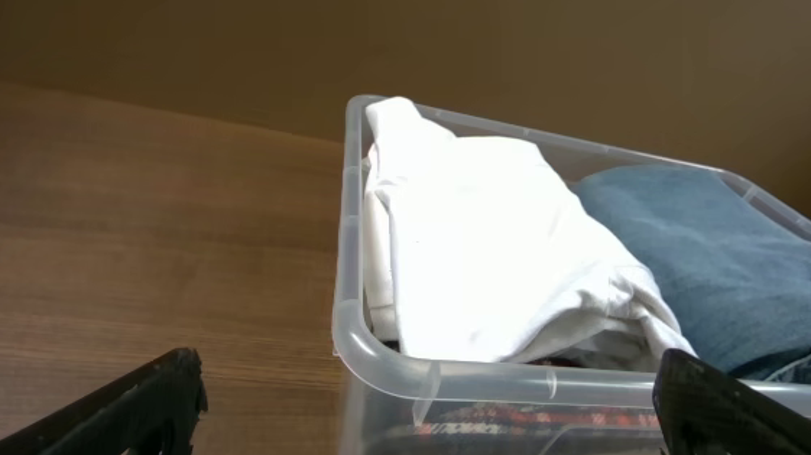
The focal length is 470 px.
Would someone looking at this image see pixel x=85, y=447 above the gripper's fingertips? No.
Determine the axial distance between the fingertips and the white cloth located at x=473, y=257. Estimated 127 millimeters.
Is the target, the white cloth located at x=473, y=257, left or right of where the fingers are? Confirmed: right.
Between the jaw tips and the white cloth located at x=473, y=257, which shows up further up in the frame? The white cloth located at x=473, y=257 is further up in the frame.
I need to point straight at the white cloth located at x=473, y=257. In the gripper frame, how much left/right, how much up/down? Shift 21 millimeters right and 53 millimeters down.
